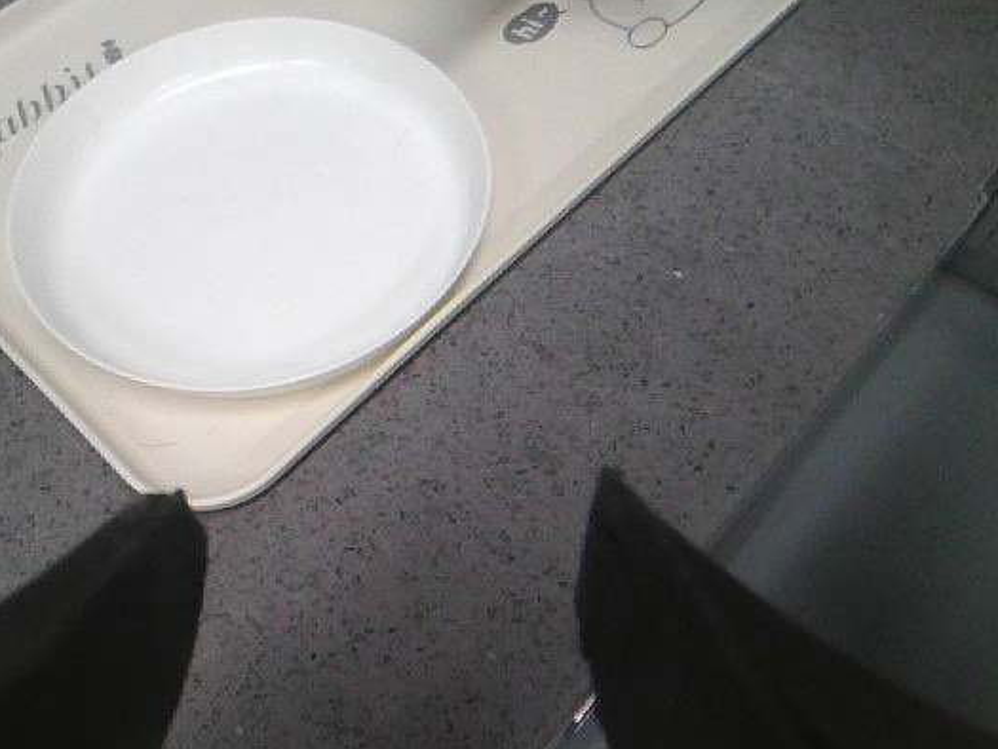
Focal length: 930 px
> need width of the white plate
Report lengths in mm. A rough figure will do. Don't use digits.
One hundred eighty-two millimetres
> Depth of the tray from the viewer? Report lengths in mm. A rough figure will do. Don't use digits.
Four hundred twelve millimetres
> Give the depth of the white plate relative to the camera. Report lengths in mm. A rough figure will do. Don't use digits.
Three hundred seventy-two millimetres
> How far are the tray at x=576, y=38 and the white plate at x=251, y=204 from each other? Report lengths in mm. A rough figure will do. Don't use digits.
One hundred sixty-three millimetres
